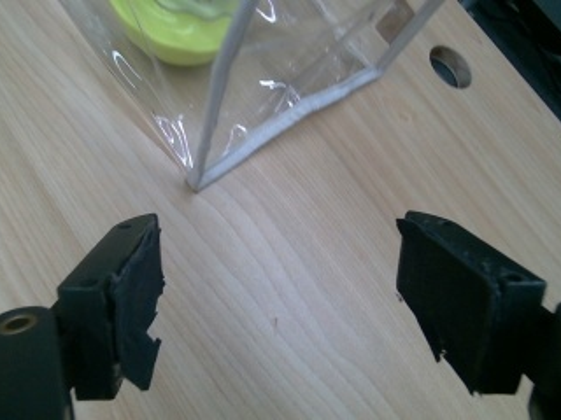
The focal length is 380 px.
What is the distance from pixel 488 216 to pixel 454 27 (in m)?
0.209

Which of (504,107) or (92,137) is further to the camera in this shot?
(504,107)

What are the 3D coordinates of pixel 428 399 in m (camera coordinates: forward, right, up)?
(0.244, 0.092, -0.119)

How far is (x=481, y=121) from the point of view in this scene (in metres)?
0.362

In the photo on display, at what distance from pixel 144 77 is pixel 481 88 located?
0.316 metres

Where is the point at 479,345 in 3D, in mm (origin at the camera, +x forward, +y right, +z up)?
(72, 36, -25)

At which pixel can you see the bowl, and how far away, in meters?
(169, 30), 0.214 meters

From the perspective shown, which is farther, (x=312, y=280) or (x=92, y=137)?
(x=312, y=280)

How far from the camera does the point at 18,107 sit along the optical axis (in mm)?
203

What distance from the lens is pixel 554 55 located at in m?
1.871

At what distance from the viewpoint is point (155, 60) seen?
231mm

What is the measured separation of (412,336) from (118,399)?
0.181 metres

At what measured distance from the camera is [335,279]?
0.810ft

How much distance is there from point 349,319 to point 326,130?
135 millimetres

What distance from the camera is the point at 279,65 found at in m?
0.289

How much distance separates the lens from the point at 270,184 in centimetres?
25.1

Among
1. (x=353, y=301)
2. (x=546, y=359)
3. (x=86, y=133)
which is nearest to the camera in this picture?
(x=546, y=359)

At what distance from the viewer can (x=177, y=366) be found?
0.193 meters
